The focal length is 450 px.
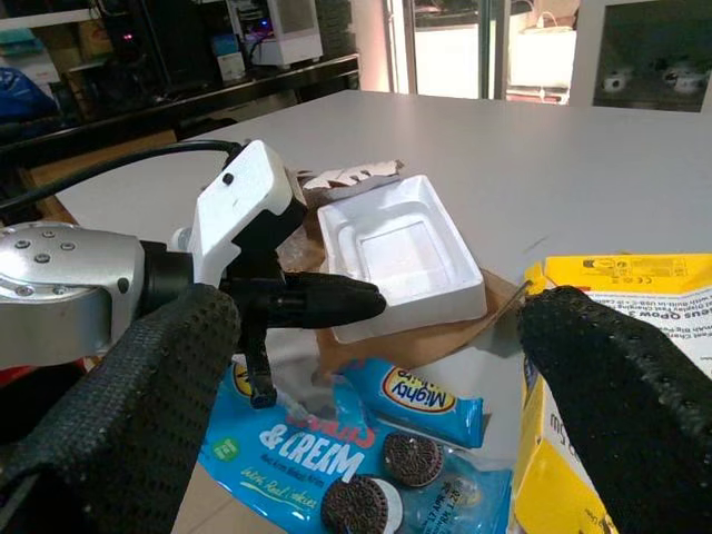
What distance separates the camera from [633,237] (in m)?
0.377

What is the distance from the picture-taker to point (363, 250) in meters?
0.389

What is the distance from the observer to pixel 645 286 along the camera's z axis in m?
0.257

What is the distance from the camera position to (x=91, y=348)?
206 mm

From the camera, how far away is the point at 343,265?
1.165ft

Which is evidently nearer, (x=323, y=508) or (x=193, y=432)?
(x=193, y=432)

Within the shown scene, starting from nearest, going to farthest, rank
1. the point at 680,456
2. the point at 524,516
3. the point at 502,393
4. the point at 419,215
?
the point at 680,456, the point at 524,516, the point at 502,393, the point at 419,215

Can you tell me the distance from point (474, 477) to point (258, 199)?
0.504 feet

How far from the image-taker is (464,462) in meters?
0.205

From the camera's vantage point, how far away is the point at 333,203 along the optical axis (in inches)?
16.99

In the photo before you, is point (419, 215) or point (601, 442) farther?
point (419, 215)

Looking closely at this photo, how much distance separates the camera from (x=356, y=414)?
0.768 ft

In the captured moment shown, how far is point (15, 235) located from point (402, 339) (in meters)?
0.216

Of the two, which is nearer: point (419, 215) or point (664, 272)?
point (664, 272)

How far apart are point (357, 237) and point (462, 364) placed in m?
0.171

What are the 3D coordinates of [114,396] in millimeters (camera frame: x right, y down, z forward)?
(-33, 19, 61)

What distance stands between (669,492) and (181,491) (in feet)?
0.239

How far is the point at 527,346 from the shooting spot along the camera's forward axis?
0.329 feet

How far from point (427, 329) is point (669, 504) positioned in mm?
234

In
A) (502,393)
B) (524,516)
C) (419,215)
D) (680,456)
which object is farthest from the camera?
(419,215)

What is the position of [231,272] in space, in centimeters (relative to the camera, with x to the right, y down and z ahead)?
(-6.1, 0.5, 21.9)

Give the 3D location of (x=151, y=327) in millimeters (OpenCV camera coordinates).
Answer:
(-34, 11, 74)
